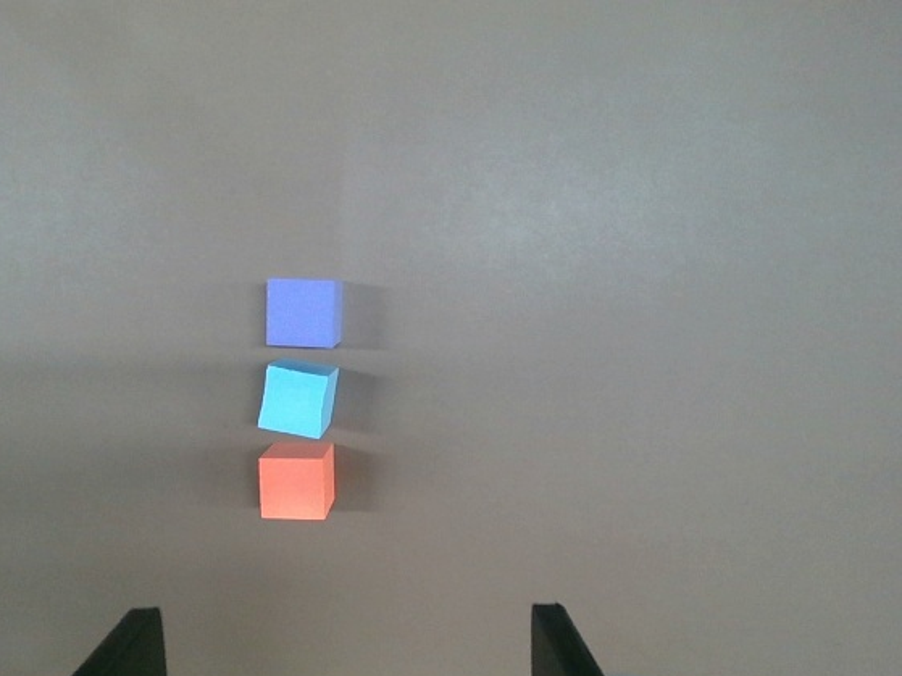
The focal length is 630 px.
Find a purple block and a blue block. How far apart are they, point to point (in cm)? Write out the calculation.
Purple block: pixel (305, 312), depth: about 56.1 cm
Blue block: pixel (299, 400), depth: about 57.5 cm
Gap across the image: about 8.0 cm
Depth gap = 57.5 - 56.1 = 1.4 cm
Straight-line distance = sqrt(gap across the image^2 + depth gap^2) = sqrt(8.0^2 + 1.4^2) = 8.1 cm
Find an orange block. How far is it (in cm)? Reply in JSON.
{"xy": [299, 481], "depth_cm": 58.9}
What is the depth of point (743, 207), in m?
0.571
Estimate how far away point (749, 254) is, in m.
0.578
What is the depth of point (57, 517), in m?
0.685
